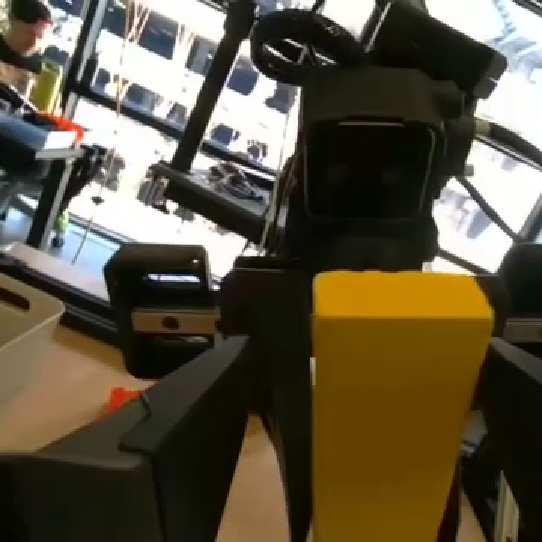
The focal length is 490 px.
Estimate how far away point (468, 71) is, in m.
0.22
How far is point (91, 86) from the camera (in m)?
3.11
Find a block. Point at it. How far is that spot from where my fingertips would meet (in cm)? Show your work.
Where the fingertips would meet: at (360, 360), depth ≈ 11.0 cm
Block: at (401, 407), depth ≈ 10.0 cm
Ahead = object depth − fingertip depth = 10.0 − 11.0 = -1.0 cm
Right of the fingertips ≈ 0.8 cm
Down from the fingertips ≈ 0.8 cm
Straight-line distance = √(ahead² + right² + down²) = √((-1.0)² + 0.8² + 0.8²) = 1.5 cm
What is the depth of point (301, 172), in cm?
18.9
